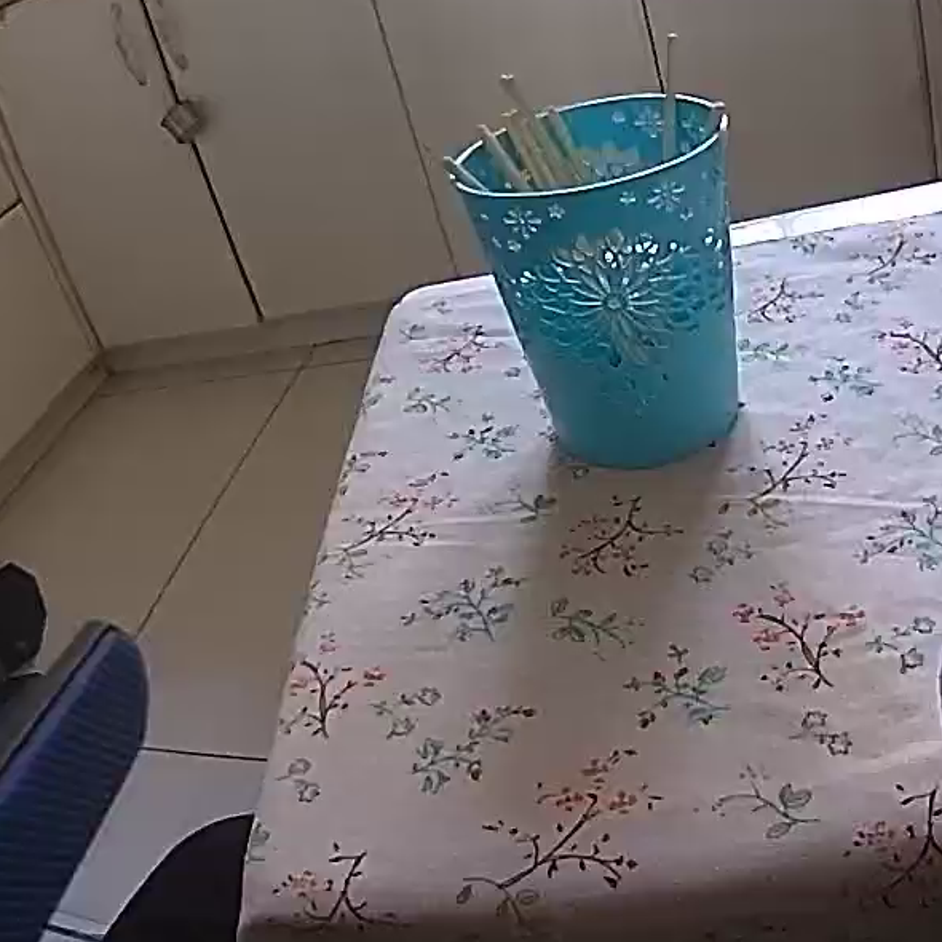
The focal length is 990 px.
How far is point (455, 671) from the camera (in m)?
0.403
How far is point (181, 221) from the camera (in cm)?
156.3
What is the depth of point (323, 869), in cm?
32.2
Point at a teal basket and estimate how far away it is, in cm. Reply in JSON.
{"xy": [612, 278], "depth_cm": 43.7}
